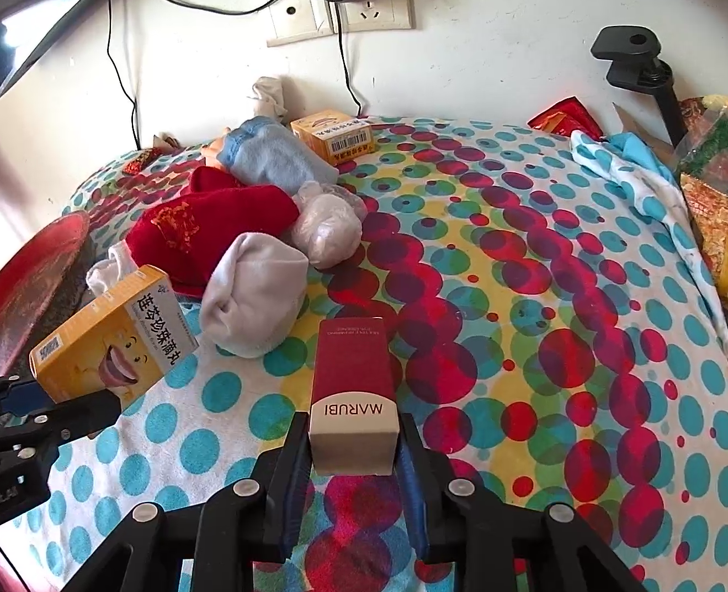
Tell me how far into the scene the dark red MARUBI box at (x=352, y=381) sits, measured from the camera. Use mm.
111 mm
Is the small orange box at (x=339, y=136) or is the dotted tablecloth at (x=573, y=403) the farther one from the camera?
The small orange box
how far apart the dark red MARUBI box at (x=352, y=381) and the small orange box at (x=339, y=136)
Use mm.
220 mm
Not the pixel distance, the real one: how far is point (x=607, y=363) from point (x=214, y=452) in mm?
194 mm
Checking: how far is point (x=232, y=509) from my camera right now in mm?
60 mm
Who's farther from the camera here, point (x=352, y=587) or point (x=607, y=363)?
Point (x=607, y=363)
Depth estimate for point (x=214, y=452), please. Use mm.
133 mm
